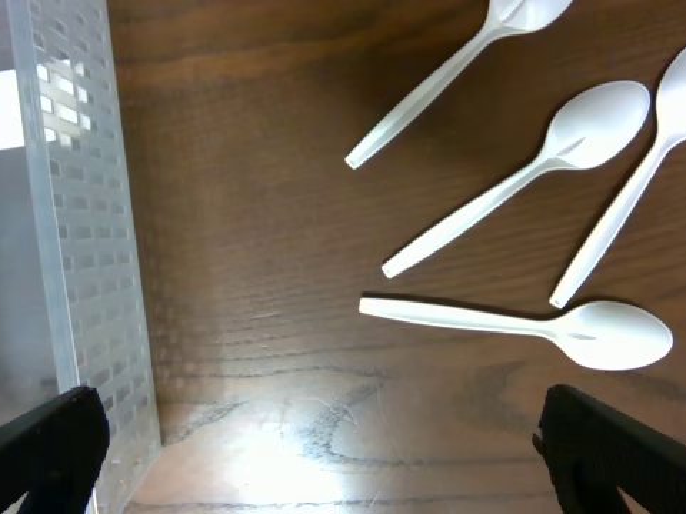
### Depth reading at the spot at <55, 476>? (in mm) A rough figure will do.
79 mm

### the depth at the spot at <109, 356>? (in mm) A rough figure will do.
212 mm

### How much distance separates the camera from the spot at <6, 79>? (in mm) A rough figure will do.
256 mm

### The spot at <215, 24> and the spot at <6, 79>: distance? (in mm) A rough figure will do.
127 mm

